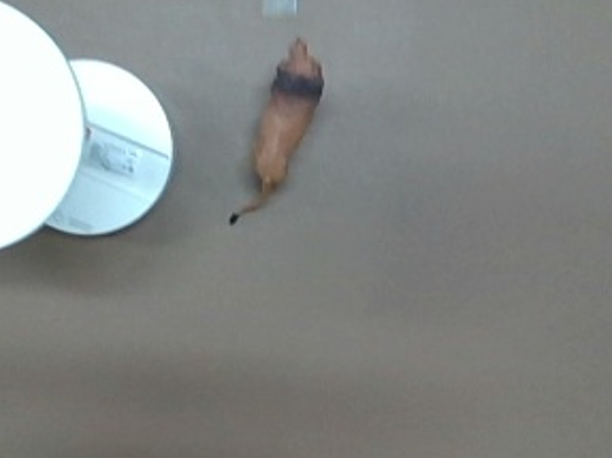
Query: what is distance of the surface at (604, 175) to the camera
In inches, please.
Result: 24 inches.
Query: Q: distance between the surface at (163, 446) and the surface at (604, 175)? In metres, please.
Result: 0.38 metres.
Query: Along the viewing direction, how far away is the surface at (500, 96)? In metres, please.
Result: 0.61 metres.
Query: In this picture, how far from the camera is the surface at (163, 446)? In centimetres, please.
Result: 60 centimetres.
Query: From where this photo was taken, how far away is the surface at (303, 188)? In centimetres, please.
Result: 60 centimetres.
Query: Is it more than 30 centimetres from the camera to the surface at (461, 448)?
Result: Yes.
